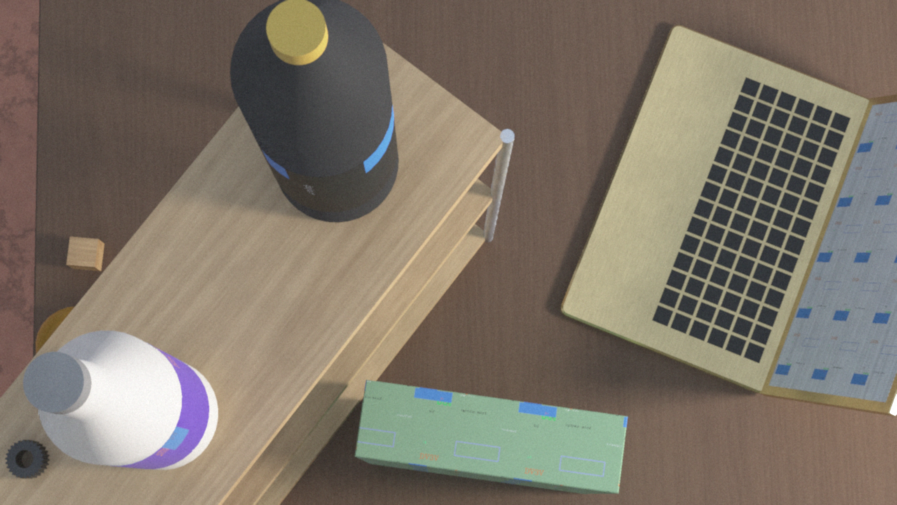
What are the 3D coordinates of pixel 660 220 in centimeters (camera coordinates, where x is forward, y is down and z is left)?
(149.1, -3.1, -20.8)

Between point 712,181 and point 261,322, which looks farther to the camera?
point 712,181

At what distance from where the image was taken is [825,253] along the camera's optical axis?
4.812 feet

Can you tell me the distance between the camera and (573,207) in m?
1.505

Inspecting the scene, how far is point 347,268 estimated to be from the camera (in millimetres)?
1062

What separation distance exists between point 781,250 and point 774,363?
0.112m

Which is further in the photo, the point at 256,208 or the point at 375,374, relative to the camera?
the point at 375,374

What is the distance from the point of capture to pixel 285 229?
1.066m

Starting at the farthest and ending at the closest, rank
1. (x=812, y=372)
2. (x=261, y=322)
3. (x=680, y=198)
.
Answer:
1. (x=680, y=198)
2. (x=812, y=372)
3. (x=261, y=322)

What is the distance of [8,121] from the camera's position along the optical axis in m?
2.267

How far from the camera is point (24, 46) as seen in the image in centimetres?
228.5

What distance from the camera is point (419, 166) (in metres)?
1.074

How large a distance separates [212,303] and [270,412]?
8.6 cm

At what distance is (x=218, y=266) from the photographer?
106.2 cm

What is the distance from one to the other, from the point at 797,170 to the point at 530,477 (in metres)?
0.495

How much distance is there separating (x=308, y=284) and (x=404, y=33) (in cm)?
53.3

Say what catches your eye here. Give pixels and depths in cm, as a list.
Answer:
- gear [17, 456]: 102.9 cm
- bottle [122, 402]: 81.9 cm

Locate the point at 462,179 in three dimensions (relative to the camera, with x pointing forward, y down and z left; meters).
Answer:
(1.073, -0.052, -0.010)
